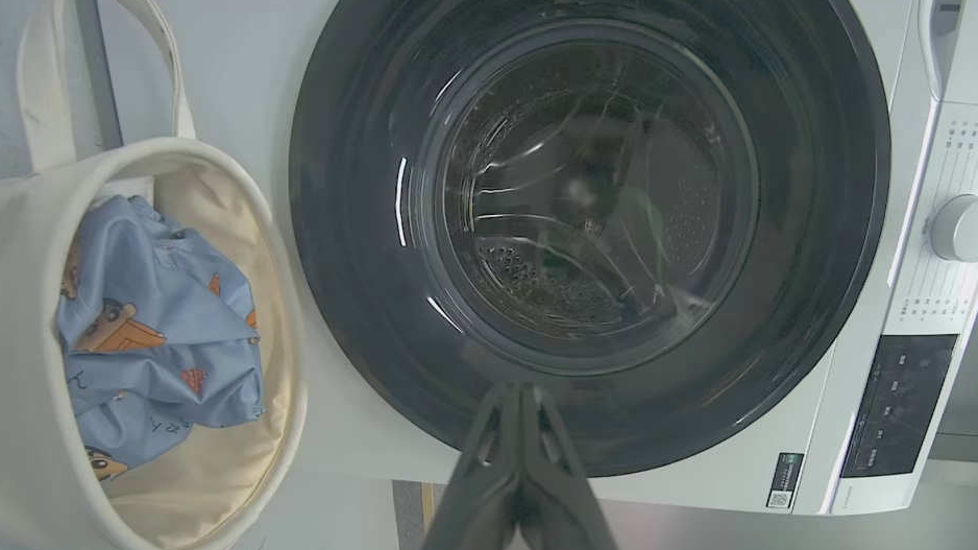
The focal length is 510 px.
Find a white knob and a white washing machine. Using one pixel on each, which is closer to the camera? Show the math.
White knob: pixel (964, 231), depth ~ 40.6 cm
White washing machine: pixel (640, 191), depth ~ 46.3 cm
Compare the depths: 40.6 < 46.3
Closer to the camera: white knob
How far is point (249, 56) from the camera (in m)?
0.440
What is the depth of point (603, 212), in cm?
47.6
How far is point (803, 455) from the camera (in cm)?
51.0
